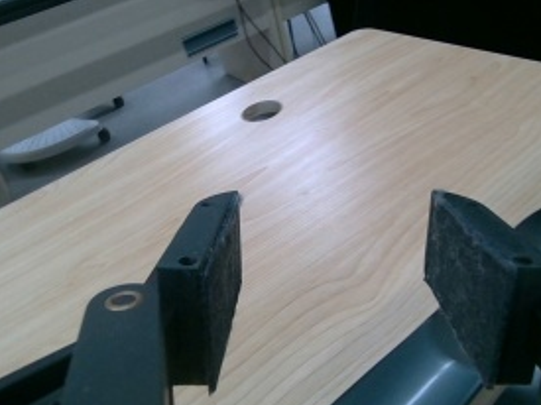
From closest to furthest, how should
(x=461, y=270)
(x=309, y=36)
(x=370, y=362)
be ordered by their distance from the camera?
(x=461, y=270)
(x=370, y=362)
(x=309, y=36)

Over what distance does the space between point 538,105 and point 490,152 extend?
89 mm

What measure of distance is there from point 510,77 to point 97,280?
0.46m

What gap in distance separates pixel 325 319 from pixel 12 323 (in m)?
0.25

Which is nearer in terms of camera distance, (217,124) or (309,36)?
(217,124)

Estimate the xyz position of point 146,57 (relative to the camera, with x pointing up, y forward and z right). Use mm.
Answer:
(499, 1485, -424)

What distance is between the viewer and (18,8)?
3.103ft

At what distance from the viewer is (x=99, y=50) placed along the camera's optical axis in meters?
1.40

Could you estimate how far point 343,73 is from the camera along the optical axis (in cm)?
54.4

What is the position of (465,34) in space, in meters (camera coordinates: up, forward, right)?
(0.556, 1.371, 0.644)

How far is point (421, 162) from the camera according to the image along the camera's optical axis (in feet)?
1.22

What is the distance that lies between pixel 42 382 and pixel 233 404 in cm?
20.4

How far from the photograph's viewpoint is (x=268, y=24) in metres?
1.62

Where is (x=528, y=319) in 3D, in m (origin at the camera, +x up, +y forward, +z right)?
(-0.020, 0.070, 0.044)

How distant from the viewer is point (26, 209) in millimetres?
468

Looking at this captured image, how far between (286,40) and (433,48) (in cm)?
124.5

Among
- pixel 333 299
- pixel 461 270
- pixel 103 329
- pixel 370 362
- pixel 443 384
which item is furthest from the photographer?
pixel 333 299

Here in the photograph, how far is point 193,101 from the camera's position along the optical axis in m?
2.02

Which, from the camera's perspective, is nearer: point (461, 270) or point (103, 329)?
point (103, 329)

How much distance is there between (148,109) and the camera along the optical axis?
2.06m

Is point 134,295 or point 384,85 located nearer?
point 134,295

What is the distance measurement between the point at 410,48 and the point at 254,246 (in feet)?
1.24

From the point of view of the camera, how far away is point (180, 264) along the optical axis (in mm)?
73
